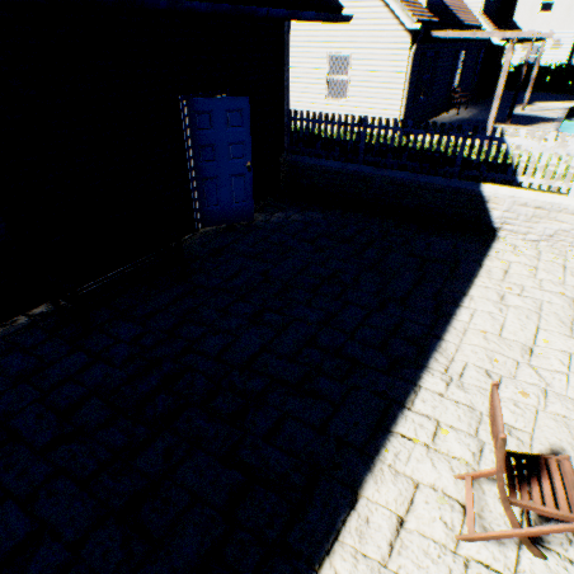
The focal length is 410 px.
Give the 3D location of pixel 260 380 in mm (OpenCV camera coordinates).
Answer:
(-288, 1045, 4377)

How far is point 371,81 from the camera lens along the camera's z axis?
1591 centimetres

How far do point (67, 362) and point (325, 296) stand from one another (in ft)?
11.3

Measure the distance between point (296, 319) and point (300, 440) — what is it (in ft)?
6.60

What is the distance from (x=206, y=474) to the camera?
10.9 ft

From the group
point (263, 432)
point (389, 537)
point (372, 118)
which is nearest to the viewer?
point (389, 537)

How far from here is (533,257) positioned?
7.15 m

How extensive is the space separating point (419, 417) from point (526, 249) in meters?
4.97

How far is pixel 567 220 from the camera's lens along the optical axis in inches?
286

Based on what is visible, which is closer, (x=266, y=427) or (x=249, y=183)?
(x=266, y=427)

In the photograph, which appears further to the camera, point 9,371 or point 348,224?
point 348,224

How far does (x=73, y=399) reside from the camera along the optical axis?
13.4 feet

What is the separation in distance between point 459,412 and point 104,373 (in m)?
3.81

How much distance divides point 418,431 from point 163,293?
13.1 feet

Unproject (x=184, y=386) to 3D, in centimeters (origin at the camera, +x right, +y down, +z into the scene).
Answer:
(-111, 109, 428)

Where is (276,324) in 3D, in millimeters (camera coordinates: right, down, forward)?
(-144, 519, 5315)

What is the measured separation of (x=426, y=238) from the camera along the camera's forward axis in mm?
7836

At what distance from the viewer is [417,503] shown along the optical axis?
3.12 meters

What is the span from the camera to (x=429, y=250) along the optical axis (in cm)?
735

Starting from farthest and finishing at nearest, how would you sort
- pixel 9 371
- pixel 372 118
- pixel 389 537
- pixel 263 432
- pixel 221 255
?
pixel 372 118 → pixel 221 255 → pixel 9 371 → pixel 263 432 → pixel 389 537

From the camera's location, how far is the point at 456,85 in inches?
851

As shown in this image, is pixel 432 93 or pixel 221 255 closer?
pixel 221 255

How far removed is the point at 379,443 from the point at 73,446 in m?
2.83
